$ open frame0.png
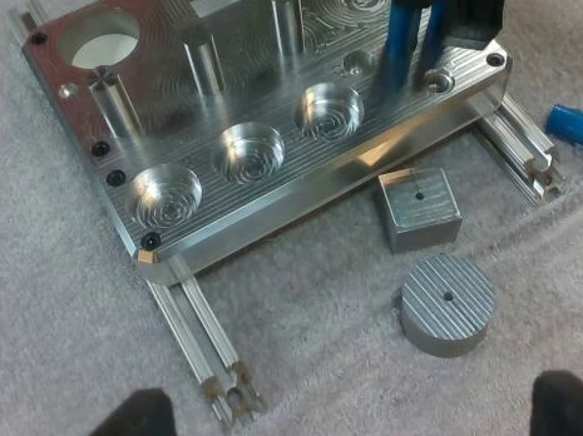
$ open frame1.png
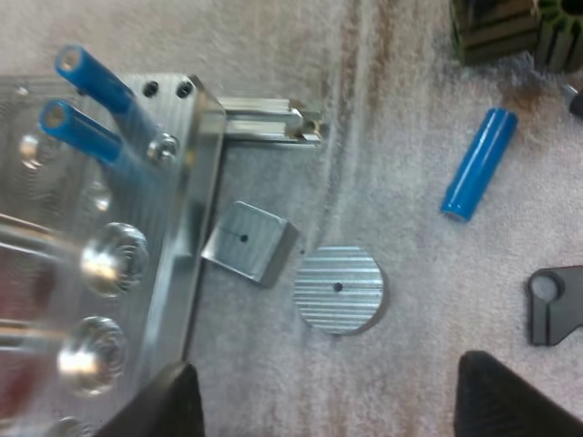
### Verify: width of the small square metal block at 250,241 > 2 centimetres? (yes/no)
Yes.

